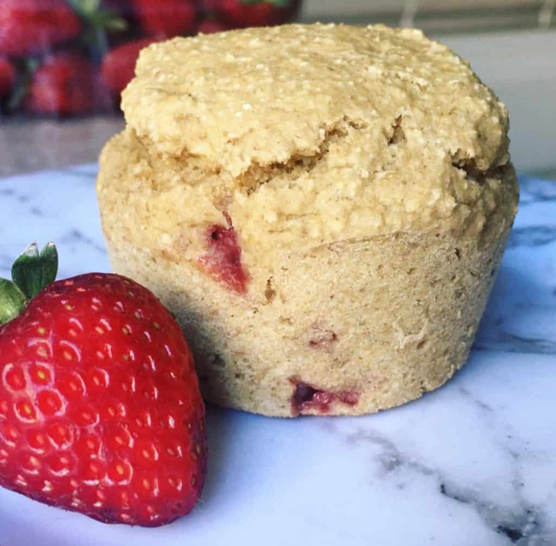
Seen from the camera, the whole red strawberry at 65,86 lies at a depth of 0.361 m.
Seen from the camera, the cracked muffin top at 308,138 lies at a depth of 0.184 m.
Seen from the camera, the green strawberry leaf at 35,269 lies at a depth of 0.185 m.
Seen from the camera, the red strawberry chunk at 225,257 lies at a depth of 0.189 m.
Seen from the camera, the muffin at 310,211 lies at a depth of 0.183 m.
